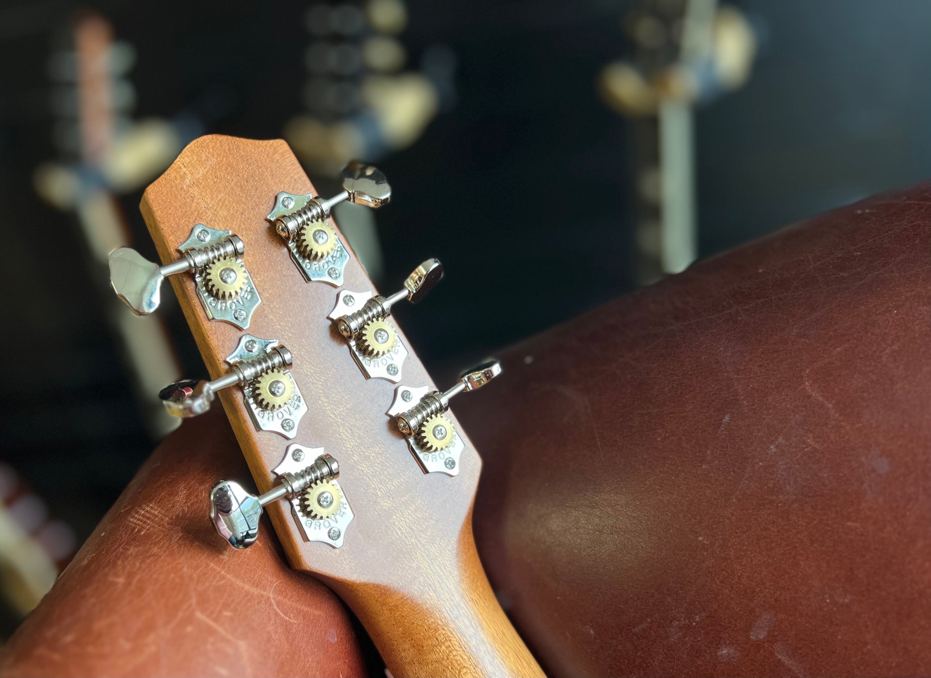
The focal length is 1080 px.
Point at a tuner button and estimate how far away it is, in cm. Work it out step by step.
Position in the image: (136, 280)
Edge pixels: (118, 249), (153, 310)
Apparent span = √((153 - 118)² + (310 - 249)²) = 70 px
True span ≈ 2.3 cm
Distance from the camera = focal length × true span / apparent span = 1080 × 2.3 / 70 = 35.5 cm
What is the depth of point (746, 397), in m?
0.36
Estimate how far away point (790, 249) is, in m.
0.39
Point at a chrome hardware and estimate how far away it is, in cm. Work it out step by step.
Position in the image: (207, 270)
Edge pixels: (110, 272), (251, 279)
Apparent span = √((251 - 110)² + (279 - 272)²) = 141 px
True span ≈ 4.7 cm
Distance from the camera = focal length × true span / apparent span = 1080 × 4.7 / 141 = 36.0 cm
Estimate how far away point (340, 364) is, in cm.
38.4
